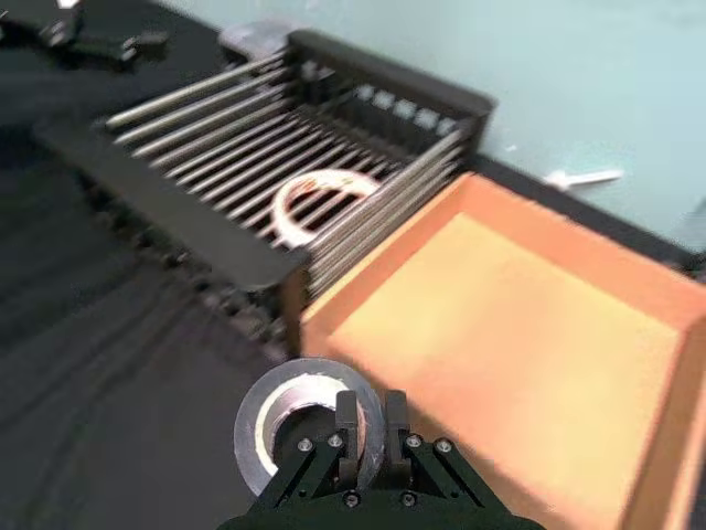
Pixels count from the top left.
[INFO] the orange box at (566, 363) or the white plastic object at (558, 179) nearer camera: the orange box
